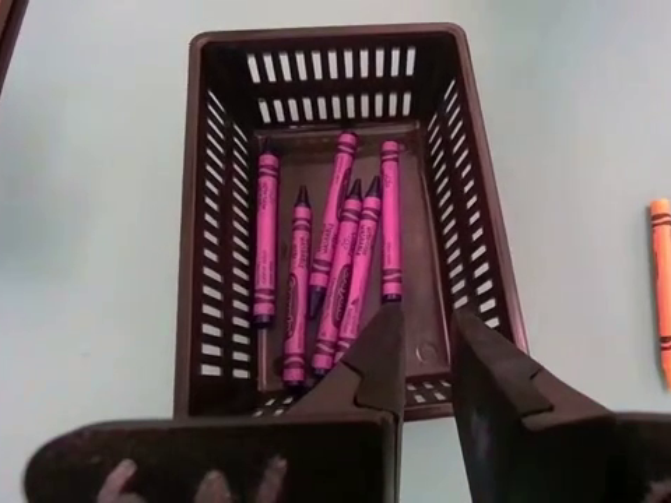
**If a laser pointer's dot moved from the orange crayon at (663, 217) to the purple crayon at (320, 267) on a screen displaying this picture, would it travel right or left?**
left

**Pushing the orange crayon at (663, 217) over toward the purple crayon at (320, 267): right or left, camera view?**
left

